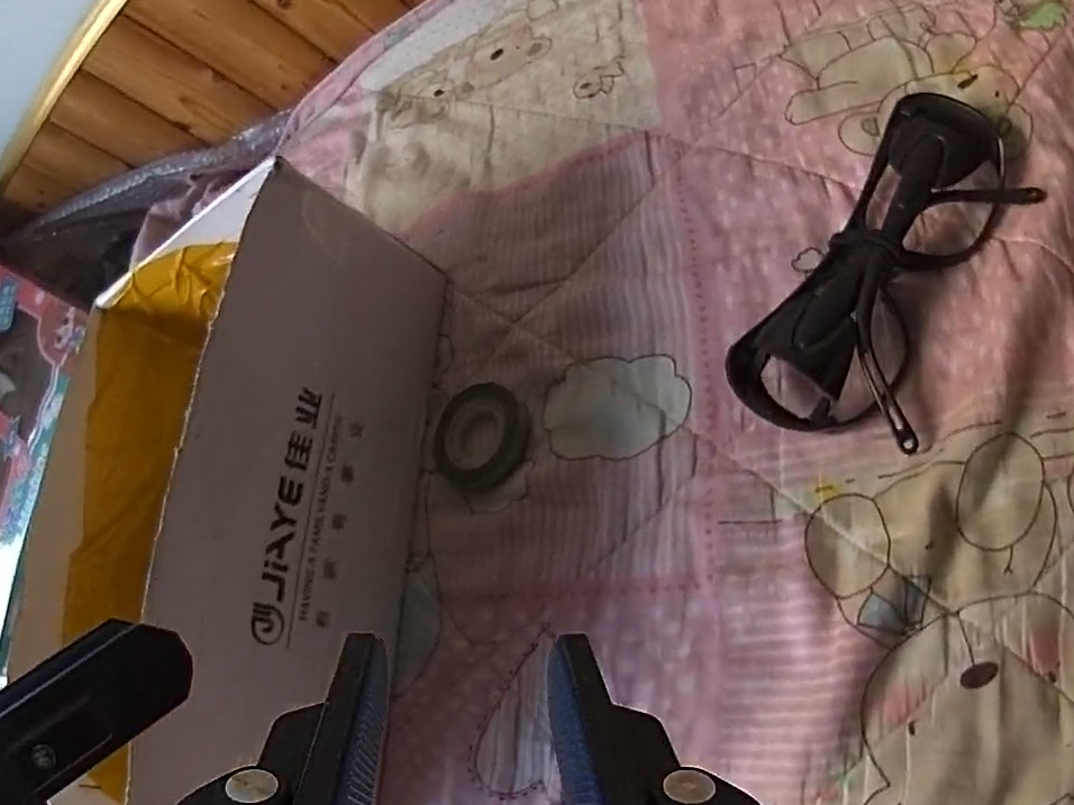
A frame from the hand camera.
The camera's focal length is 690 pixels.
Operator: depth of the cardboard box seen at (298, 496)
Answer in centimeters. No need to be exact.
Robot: 28 centimeters, roughly.
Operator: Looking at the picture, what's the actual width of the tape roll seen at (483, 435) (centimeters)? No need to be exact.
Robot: Probably around 5 centimeters.
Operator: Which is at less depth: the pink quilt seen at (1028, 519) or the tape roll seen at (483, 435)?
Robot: The pink quilt, it seems.
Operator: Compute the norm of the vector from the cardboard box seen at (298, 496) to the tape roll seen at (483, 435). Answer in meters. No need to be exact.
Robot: My estimate is 0.09 meters.
